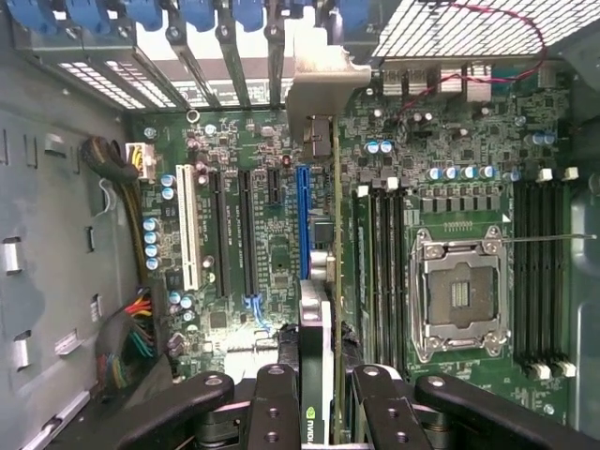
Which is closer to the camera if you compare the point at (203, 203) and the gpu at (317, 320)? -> The gpu at (317, 320).
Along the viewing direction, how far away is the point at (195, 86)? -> ~20.9 cm.
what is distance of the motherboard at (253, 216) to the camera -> ~26.6 cm.
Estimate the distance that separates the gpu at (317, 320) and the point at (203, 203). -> ~15.8 cm.
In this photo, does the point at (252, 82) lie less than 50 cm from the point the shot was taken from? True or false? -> True.
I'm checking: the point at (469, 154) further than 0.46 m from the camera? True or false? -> False.
